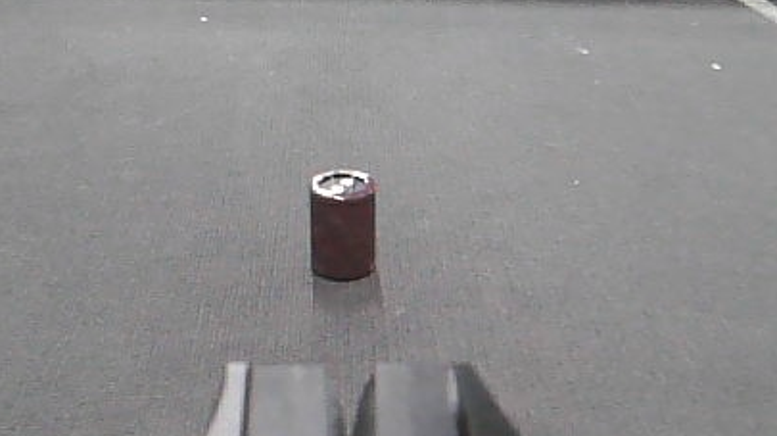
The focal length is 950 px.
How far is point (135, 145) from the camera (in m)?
0.56
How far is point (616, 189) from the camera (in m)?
0.53
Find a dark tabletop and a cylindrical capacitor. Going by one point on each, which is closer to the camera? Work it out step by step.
Dark tabletop: at (23, 229), depth ≈ 46.6 cm
Cylindrical capacitor: at (340, 225), depth ≈ 42.1 cm
Compare the depths: 42.1 < 46.6
Closer: cylindrical capacitor
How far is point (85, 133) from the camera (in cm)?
58.1
